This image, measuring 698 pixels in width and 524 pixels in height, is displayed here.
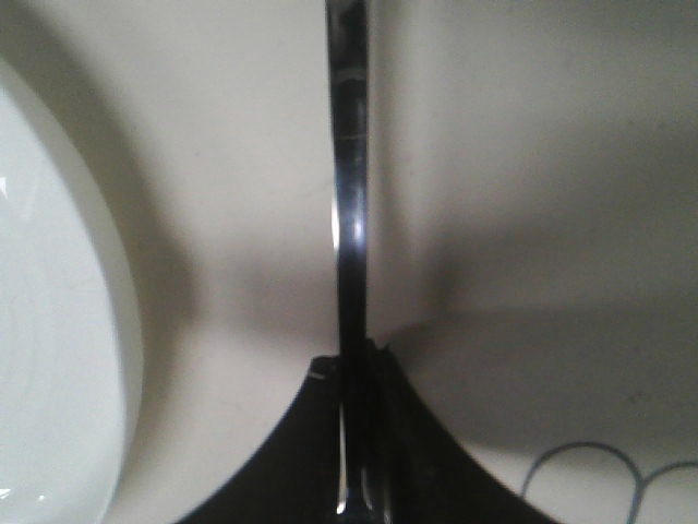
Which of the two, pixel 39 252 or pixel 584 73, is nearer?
pixel 584 73

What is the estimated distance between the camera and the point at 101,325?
142 mm

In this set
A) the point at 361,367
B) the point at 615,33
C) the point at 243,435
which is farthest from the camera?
the point at 243,435

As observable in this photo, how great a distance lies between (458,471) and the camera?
0.071 m

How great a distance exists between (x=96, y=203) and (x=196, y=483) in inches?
3.32

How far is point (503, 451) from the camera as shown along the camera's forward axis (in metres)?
0.129

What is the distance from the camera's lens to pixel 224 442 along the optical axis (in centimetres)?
14.7

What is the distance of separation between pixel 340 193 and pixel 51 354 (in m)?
0.097

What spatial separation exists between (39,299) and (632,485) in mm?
155

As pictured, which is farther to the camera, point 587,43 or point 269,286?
point 269,286

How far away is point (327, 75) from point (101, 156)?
0.058m

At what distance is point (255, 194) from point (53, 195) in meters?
0.052

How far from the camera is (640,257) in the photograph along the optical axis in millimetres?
111

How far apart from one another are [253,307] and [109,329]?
40 mm

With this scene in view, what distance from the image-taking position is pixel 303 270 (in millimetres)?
129

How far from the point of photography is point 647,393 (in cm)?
11.7

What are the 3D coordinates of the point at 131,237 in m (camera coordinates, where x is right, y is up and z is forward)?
(-0.053, 0.003, 0.134)

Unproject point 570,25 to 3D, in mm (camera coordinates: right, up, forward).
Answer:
(43, 43, 103)

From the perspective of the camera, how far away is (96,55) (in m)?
0.126

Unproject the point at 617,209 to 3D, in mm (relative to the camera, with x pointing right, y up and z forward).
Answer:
(55, 8, 109)

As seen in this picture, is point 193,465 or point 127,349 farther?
point 193,465

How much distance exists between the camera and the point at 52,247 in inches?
5.52

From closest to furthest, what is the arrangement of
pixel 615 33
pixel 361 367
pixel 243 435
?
pixel 615 33 < pixel 361 367 < pixel 243 435
